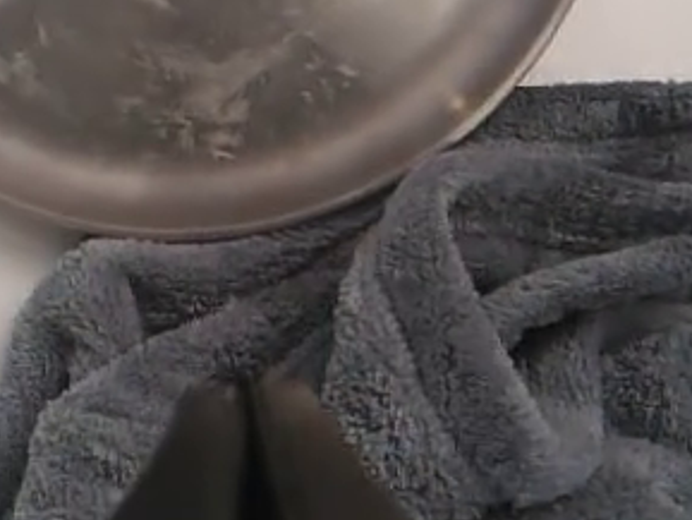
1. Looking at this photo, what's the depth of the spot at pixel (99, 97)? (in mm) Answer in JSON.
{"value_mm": 348}
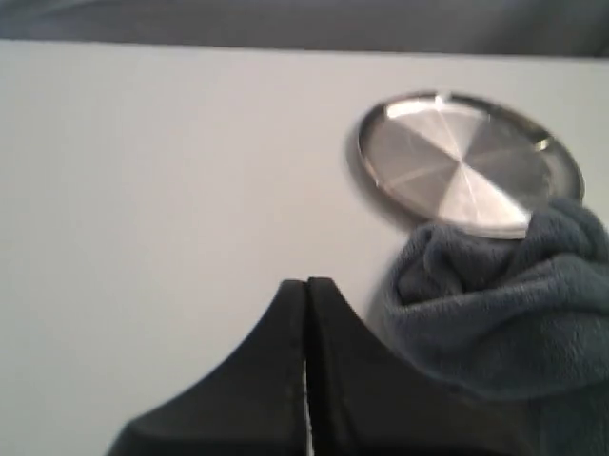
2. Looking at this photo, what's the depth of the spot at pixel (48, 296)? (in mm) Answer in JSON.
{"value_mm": 392}
